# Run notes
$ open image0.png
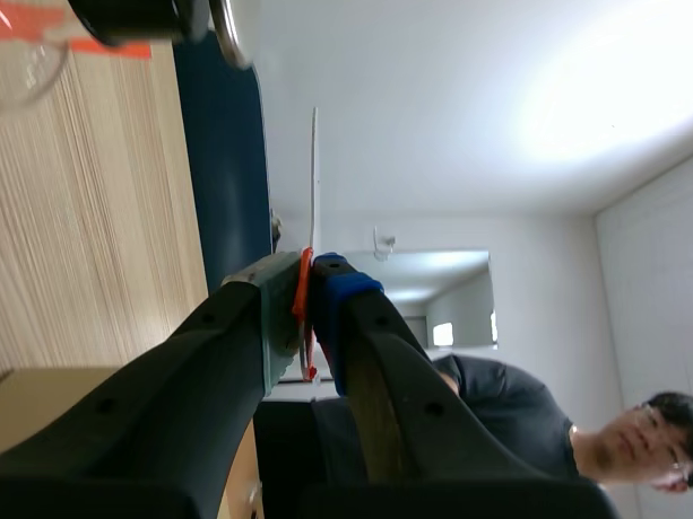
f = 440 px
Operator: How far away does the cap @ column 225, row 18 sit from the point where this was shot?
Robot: Approximately 0.3 ft.
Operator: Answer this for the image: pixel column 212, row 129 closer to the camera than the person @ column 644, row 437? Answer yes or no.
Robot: yes
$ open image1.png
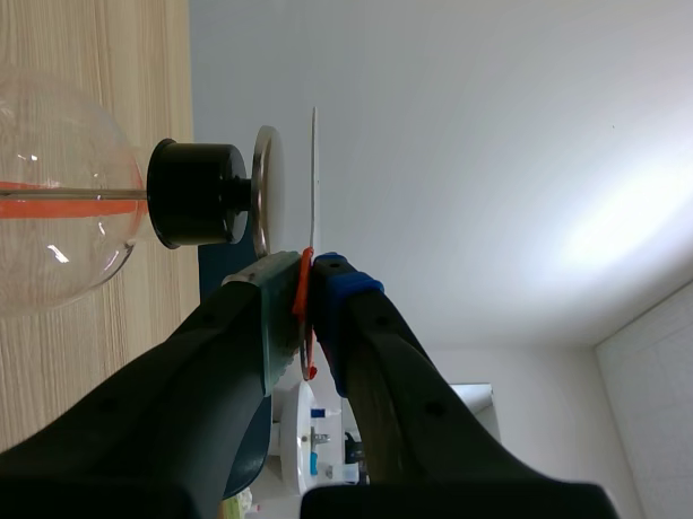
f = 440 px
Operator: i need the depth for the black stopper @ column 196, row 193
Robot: Its depth is about 0.5 ft.
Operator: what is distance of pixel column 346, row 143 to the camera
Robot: Approximately 4.2 ft.
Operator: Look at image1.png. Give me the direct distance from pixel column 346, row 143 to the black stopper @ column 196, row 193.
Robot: The distance is about 3.8 ft.
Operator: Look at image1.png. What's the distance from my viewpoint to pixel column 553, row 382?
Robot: It's 8.8 ft away.
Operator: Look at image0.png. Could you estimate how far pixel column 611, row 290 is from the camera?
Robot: I'd say 8.5 ft.
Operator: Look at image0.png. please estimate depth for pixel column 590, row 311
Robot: Around 8.6 ft.
